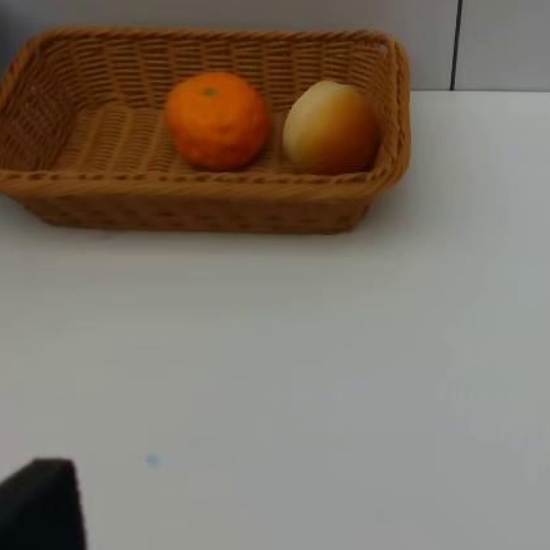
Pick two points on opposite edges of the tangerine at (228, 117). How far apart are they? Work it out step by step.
True size ≈ 7.2 cm
Endpoints: (172, 136), (265, 105)
Size in pixels = √((265 − 172)² + (136 − 105)²) = 98 px
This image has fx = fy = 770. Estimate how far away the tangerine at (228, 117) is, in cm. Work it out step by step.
Depth = focal length × true size / size in pixels = 770 × 7.2 / 98 = 56.6 cm
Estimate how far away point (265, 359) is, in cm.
48.0
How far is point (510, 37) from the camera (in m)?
0.652
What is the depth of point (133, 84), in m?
0.645
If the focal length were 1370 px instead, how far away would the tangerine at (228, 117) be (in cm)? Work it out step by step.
Depth = focal length × true size / size in pixels = 1370 × 7.2 / 98 = 100.7 cm
